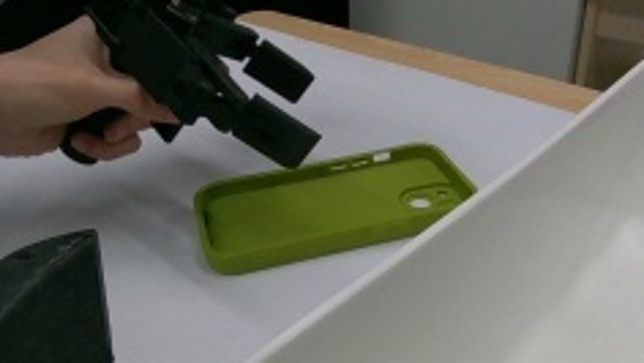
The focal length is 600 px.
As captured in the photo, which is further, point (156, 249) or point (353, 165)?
point (353, 165)

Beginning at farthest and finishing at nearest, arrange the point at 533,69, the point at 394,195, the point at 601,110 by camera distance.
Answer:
the point at 533,69
the point at 394,195
the point at 601,110

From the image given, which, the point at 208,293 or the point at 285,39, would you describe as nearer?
the point at 208,293

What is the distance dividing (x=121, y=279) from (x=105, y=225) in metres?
0.055

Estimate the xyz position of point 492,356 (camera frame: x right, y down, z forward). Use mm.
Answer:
(65, 66, 220)

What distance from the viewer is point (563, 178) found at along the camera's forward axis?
21.4 centimetres

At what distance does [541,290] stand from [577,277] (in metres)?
0.038

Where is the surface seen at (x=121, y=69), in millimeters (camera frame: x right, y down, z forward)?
(-101, -56, 305)

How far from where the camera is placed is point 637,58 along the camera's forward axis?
4.715 ft

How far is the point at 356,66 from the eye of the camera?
0.535 meters

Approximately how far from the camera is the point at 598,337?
240 millimetres

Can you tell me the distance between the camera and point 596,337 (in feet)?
0.787

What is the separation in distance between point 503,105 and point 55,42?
0.996 ft

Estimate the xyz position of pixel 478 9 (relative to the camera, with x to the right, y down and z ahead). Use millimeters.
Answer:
(424, -462, 1606)

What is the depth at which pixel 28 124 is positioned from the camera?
0.306 metres

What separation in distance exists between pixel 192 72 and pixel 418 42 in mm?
1596

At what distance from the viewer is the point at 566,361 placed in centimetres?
23.0

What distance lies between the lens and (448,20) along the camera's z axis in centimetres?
168.1

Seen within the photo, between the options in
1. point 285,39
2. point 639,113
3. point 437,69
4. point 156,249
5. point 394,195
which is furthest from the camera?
point 285,39

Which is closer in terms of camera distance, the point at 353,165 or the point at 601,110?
the point at 601,110

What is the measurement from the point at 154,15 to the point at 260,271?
132 mm

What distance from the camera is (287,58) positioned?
1.250 feet

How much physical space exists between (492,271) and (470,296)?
0.52 inches
